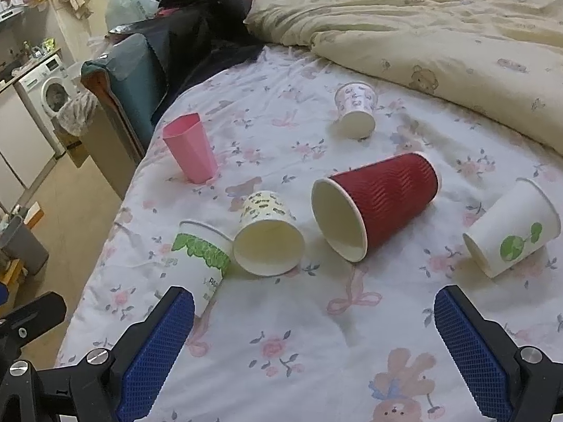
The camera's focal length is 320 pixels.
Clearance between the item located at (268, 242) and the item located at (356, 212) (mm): 27
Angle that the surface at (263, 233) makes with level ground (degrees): 81
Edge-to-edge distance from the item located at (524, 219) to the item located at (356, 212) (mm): 60
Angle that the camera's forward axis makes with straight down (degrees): 48
